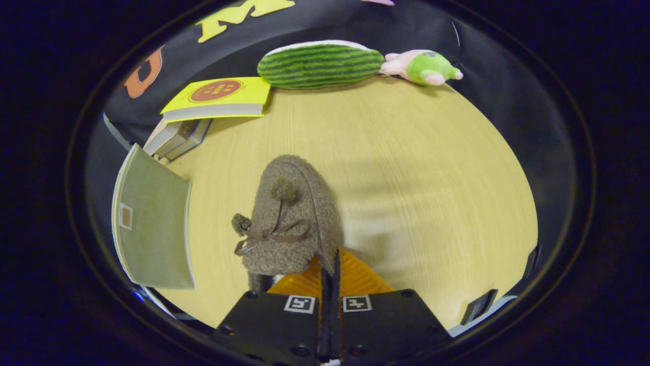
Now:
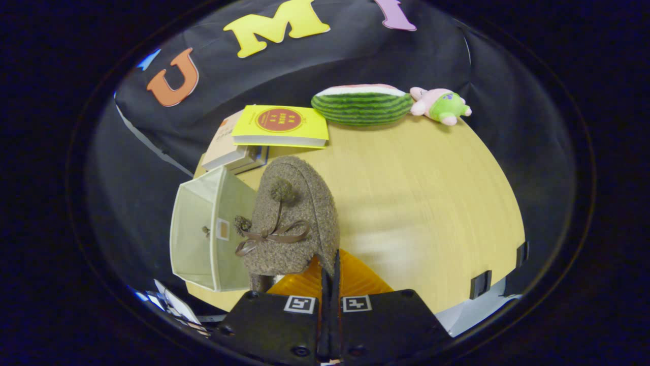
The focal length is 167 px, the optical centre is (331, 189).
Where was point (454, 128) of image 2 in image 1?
[442, 93]
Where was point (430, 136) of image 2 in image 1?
[411, 100]
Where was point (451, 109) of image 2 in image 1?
[435, 67]
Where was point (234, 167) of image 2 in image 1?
[170, 149]
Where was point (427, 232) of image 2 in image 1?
[403, 236]
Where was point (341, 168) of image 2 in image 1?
[274, 138]
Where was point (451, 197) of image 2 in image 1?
[444, 179]
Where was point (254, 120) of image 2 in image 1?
[189, 94]
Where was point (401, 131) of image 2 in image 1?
[369, 93]
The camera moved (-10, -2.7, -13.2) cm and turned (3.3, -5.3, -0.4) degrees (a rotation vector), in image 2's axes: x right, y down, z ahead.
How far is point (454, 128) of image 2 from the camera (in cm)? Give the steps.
Match in image 1: (442, 93)
Lens distortion: too large to triangulate
Depth by eye ≈ 40.1 cm
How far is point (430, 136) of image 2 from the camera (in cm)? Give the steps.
Match in image 1: (411, 100)
Lens distortion: too large to triangulate
Depth by eye ≈ 40.4 cm
